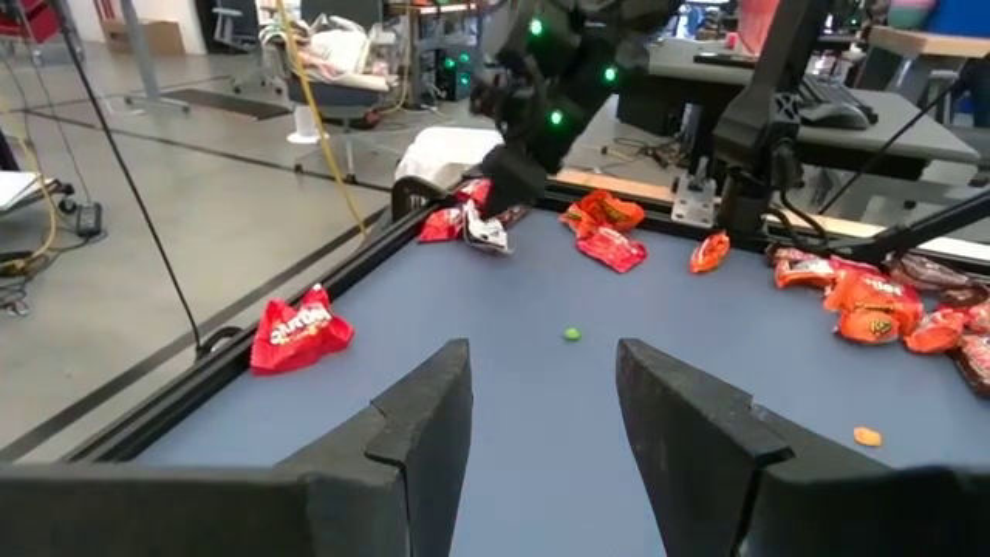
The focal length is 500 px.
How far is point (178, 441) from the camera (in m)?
0.328
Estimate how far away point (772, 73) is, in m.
0.535
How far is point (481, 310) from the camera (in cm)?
47.9
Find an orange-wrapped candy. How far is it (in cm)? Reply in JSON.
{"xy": [709, 254], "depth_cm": 56.4}
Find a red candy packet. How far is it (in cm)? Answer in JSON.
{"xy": [303, 333], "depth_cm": 39.4}
